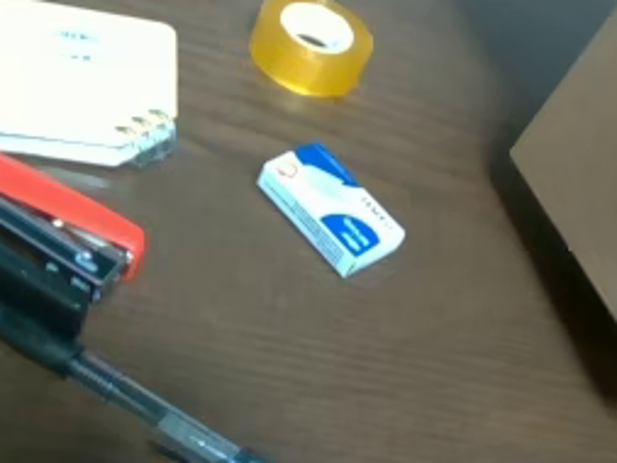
narrower than 0.1 m, the tape roll at 313,42? Write 1 for yes and 0 for no. 1
Which has the lower depth value, the tape roll at 313,42 or the stapler? Tell me briefly. the stapler
